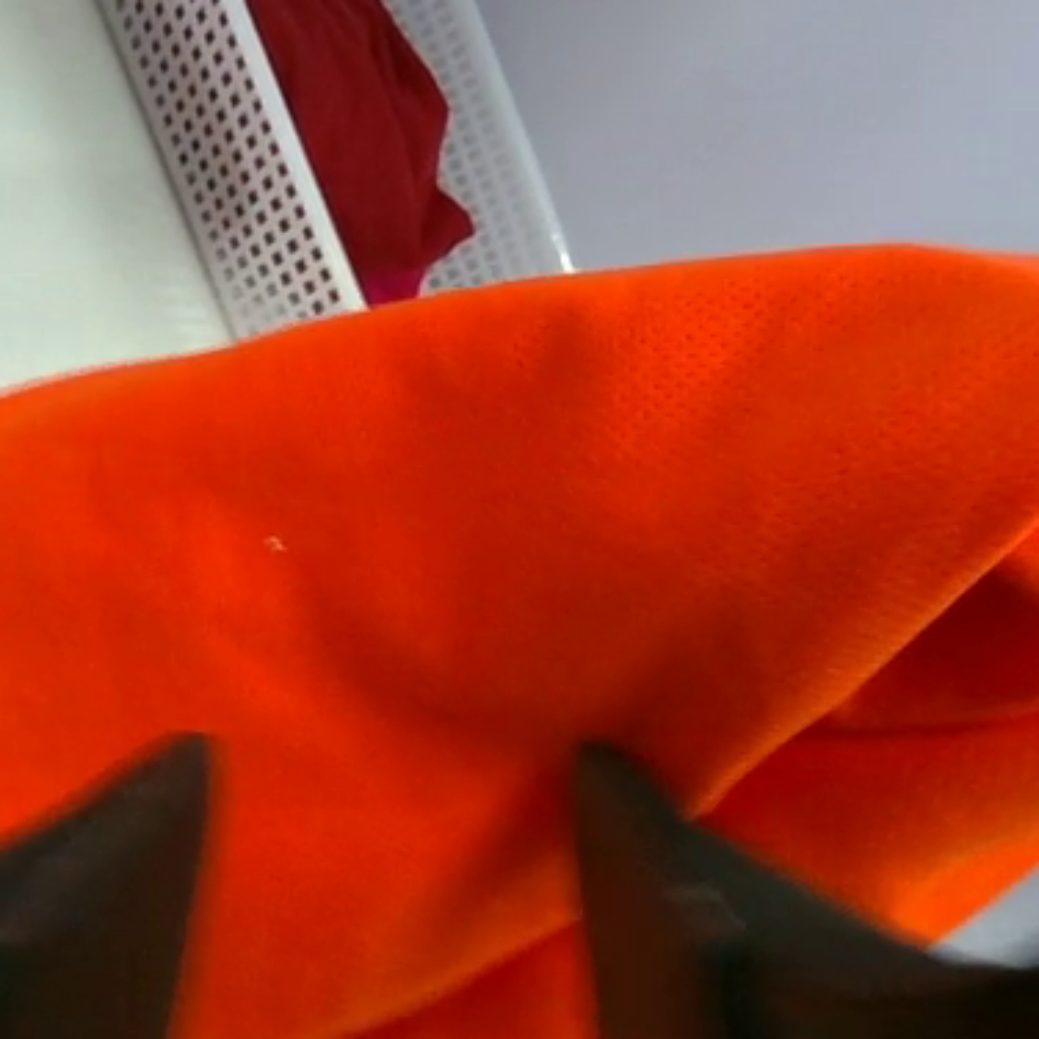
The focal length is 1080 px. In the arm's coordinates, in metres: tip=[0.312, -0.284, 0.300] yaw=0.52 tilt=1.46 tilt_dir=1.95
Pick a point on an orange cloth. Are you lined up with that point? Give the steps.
Orange cloth: at (918, 548)
Spot straight below the gripper: (386, 759)
Gap right in the image ≈ 0.002 m
Gap up in the image ≈ 0.006 m
Image right, in the arm's axes = (cos(yaw), sin(yaw)) = (cos(0.52), sin(0.52)) = (0.868, 0.497)
Image up, in the arm's axes = (-sin(yaw), cos(yaw)) = (-0.497, 0.868)
Move = gap right × image right + gap up × image up = 0.002 × (0.868, 0.497) + 0.006 × (-0.497, 0.868) = (-0.001, 0.006) m
Target = tip + move = (0.312, -0.284) + (-0.001, 0.006) = (0.311, -0.278) m
Distance to move = √((-0.001)² + 0.006²) = 0.006 m
Lined up (within 0.02 m)? 0.006 < 0.02, so yes
